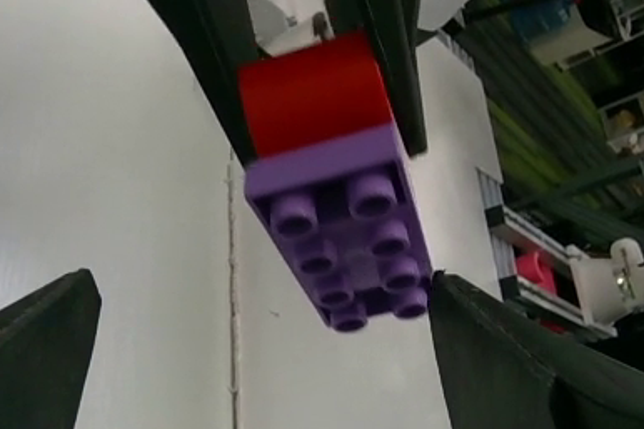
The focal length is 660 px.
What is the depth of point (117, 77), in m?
0.465
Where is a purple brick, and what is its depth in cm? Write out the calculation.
Pixel: (334, 202)
Edge pixels: (280, 251), (418, 217)
Apparent size = sqrt((418 - 280)**2 + (251 - 217)**2) = 142 px
True size ~ 3.0 cm
Distance = focal length * true size / apparent size = 660 * 3.0 / 142 = 13.9 cm
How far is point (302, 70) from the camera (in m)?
0.148
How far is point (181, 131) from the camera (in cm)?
50.0
